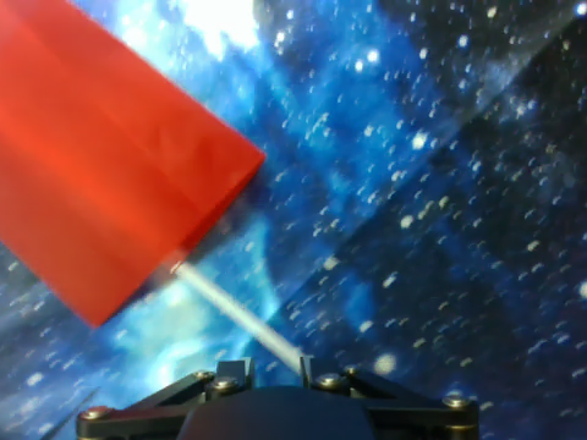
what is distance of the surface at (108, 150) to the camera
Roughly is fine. Depth: 27 centimetres.
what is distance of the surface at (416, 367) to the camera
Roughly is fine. Depth: 28 centimetres.
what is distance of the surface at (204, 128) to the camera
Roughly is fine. Depth: 27 centimetres.
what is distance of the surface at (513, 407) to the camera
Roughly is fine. Depth: 29 centimetres.
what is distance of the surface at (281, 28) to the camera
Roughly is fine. Depth: 29 centimetres.
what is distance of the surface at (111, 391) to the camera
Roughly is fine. Depth: 27 centimetres.
